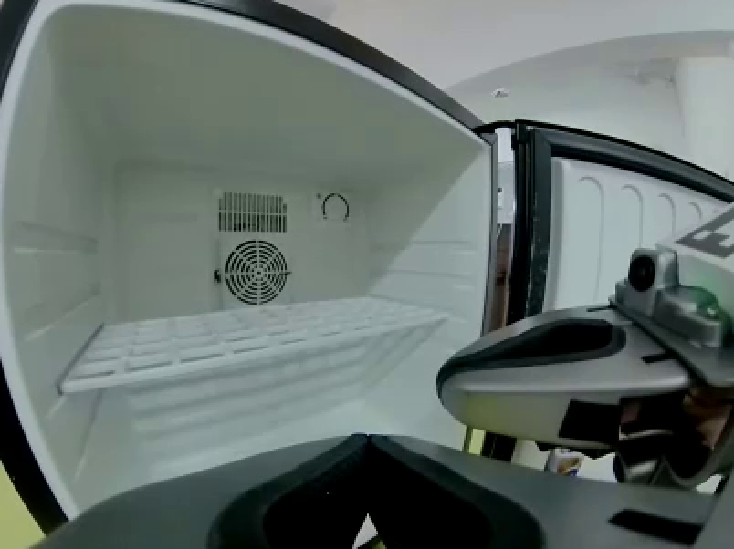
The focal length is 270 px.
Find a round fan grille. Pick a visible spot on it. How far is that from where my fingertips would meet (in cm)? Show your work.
Where the fingertips would meet: pixel (386, 426), depth ≈ 11.0 cm
Round fan grille: pixel (258, 272), depth ≈ 33.3 cm
Ahead = object depth - fingertip depth = 33.3 - 11.0 = 22.3 cm
Right of the fingertips ≈ -14.6 cm
Down from the fingertips ≈ -8.8 cm
Total distance = √(ahead² + right² + down²) = √(22.3² + (-14.6)² + (-8.8)²) = 28.1 cm
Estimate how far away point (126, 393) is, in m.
0.246
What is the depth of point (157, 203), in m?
0.251
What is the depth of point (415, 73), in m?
0.185
